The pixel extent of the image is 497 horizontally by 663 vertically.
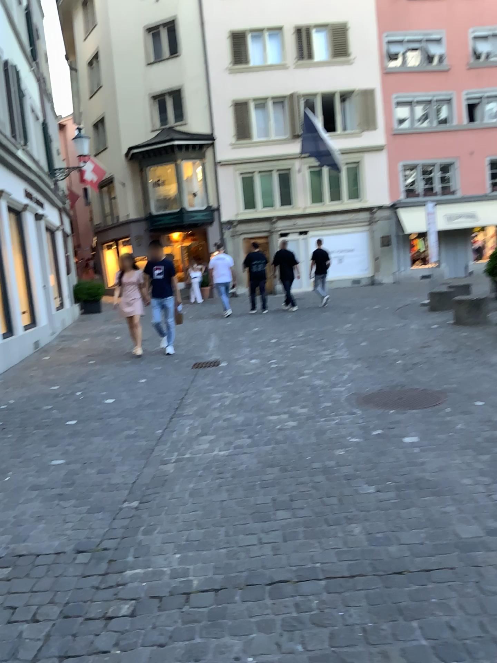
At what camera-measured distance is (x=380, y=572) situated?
7.02 feet

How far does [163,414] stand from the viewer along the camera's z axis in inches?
190

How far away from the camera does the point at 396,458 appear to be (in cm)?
329

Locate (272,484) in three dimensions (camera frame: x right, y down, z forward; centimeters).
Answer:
(14, 90, 311)

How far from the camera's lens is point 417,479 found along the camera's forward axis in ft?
9.73

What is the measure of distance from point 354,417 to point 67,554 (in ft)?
7.76

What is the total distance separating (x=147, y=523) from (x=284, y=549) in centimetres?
79

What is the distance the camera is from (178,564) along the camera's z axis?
2375 mm

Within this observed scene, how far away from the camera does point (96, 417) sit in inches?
192

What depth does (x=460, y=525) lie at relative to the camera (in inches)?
96.3

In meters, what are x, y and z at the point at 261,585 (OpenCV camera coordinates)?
(0.05, 1.01, 2.14)

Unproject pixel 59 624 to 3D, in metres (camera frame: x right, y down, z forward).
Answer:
(-0.70, 1.12, 2.08)

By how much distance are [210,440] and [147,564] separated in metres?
1.65

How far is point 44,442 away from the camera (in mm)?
4270

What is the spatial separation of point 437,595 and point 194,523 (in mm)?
1215

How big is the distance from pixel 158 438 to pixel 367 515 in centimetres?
203

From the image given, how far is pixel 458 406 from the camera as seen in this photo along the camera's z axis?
4.22 m
